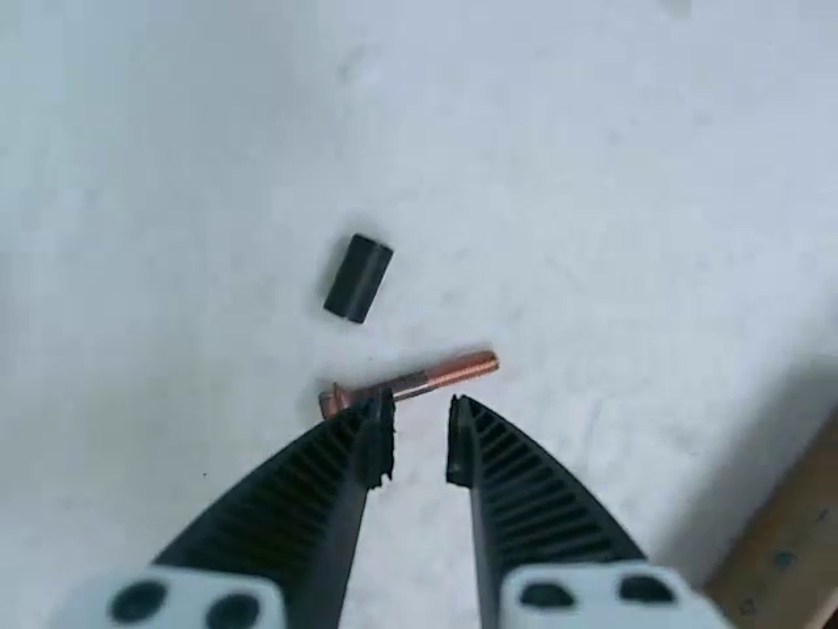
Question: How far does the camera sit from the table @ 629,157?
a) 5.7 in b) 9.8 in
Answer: b)

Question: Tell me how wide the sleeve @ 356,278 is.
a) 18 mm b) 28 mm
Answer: a)

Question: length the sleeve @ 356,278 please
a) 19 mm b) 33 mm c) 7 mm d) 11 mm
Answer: b)

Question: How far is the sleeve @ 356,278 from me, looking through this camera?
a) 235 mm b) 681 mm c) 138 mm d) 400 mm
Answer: a)

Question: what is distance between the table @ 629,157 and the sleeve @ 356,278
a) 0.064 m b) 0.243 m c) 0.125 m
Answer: c)

